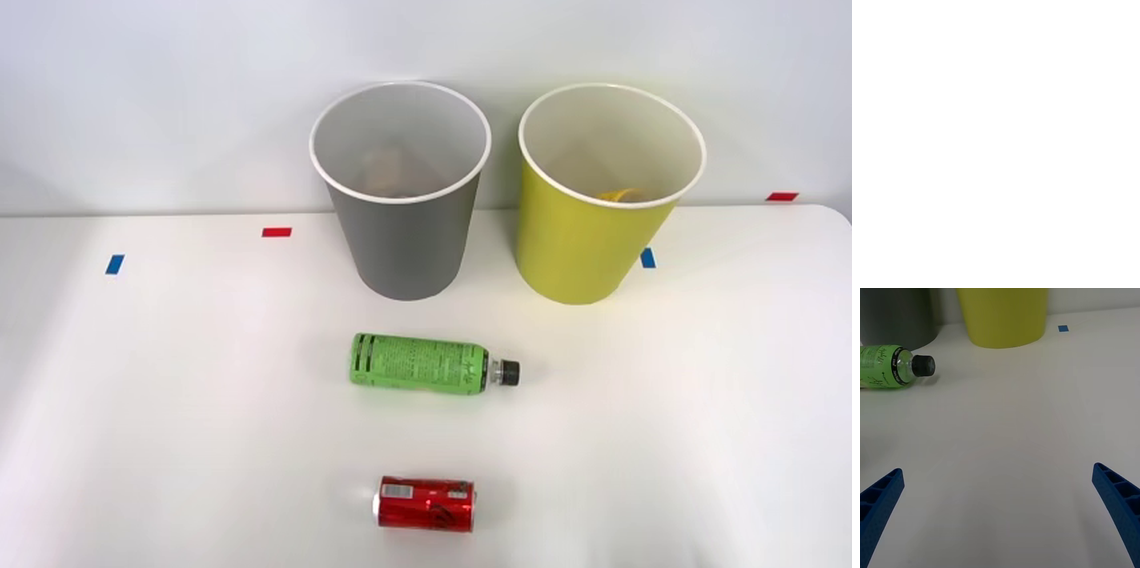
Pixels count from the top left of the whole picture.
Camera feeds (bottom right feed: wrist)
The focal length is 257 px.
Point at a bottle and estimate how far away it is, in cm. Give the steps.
Location: (875, 368)
Edge pixels: (889, 344), (889, 388)
Apparent size = 388 - 344 = 44 px
Actual size ≈ 6.4 cm
Depth = focal length · actual size / apparent size = 257 · 6.4 / 44 = 37.4 cm
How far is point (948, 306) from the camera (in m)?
0.61
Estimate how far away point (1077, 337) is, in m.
0.48
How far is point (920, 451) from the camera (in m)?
0.27
